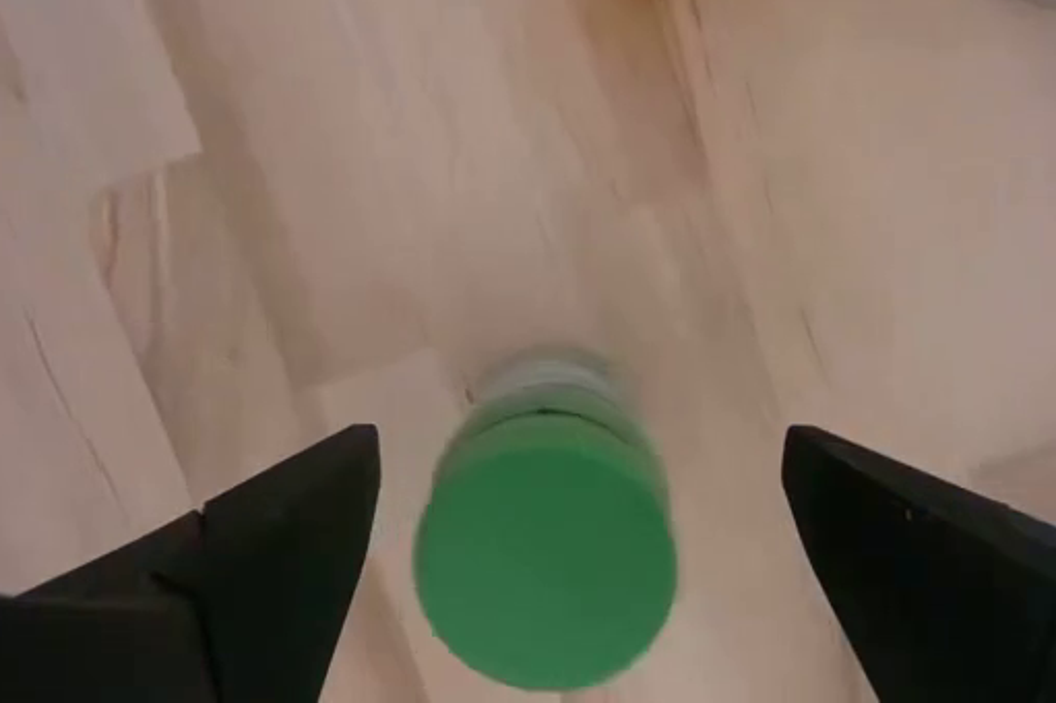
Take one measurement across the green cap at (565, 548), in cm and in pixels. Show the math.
Physical span ≈ 4.1 cm
Endpoints: (417, 576), (669, 530)
Span in pixels = √((669 - 417)² + (576 - 530)²) = 256 px
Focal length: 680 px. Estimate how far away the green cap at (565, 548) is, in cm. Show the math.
Distance from the camera = focal length · physical span / span in pixels = 680 · 4.1 / 256 = 10.9 cm
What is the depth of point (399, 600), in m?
0.213
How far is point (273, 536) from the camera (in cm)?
7.1
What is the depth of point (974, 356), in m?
0.192
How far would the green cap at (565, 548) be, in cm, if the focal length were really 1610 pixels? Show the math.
Distance from the camera = focal length · physical span / span in pixels = 1610 · 4.1 / 256 = 25.8 cm
